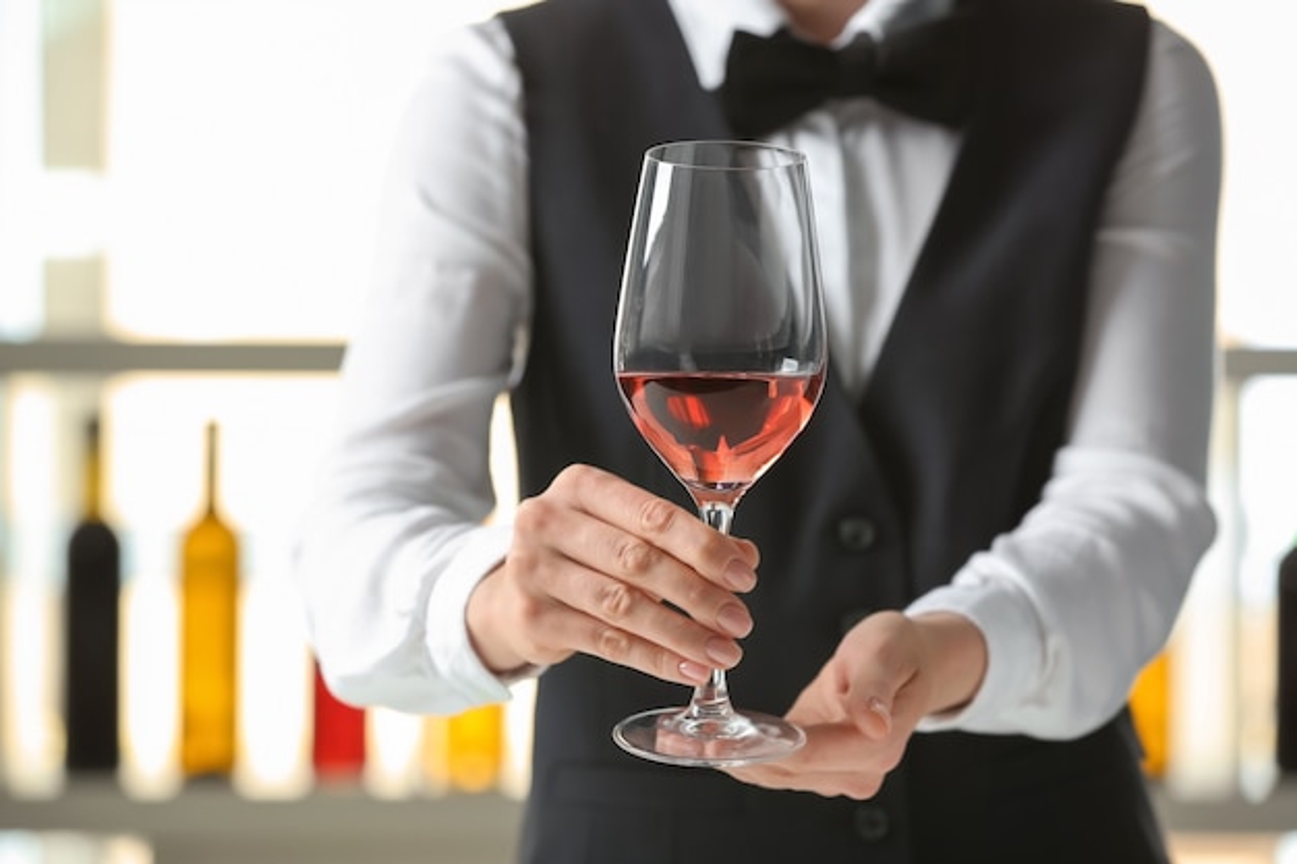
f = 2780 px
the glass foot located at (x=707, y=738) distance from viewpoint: 44.3 inches
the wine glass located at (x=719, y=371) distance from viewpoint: 43.0 inches
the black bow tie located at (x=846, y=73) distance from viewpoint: 56.3 inches
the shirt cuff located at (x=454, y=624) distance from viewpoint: 48.4 inches
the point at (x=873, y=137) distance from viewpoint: 57.5 inches
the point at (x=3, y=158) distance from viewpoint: 77.4 inches
